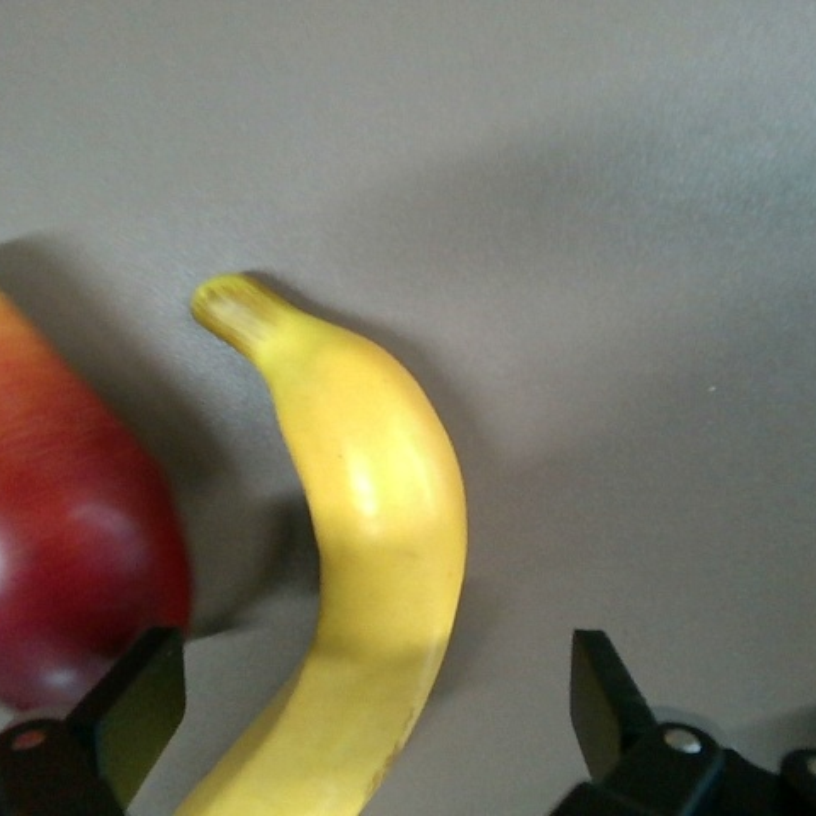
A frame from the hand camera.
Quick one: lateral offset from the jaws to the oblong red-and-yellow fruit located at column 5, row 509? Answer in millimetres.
Approximately 77 millimetres left.
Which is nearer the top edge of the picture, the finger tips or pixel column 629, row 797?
The finger tips are nearer the top of the picture than pixel column 629, row 797.
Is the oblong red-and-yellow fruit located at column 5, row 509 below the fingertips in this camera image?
No.
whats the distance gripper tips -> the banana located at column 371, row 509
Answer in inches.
The gap is 1.7 inches.
